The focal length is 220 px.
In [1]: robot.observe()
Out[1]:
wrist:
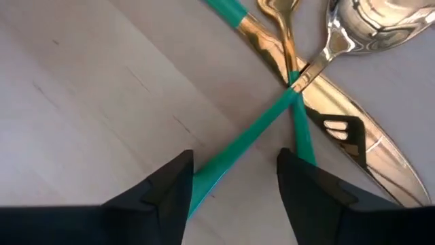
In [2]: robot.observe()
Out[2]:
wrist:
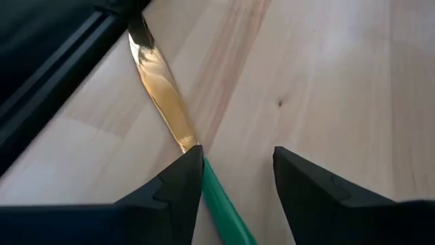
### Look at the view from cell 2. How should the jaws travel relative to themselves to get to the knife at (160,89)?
left 3.8 cm, up 3.2 cm and forward 1.2 cm

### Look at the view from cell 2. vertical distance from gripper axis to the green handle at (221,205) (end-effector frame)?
down 0.6 cm

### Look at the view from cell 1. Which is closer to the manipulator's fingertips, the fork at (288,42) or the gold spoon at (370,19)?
the fork

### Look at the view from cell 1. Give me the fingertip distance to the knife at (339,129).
approx. 5.1 cm

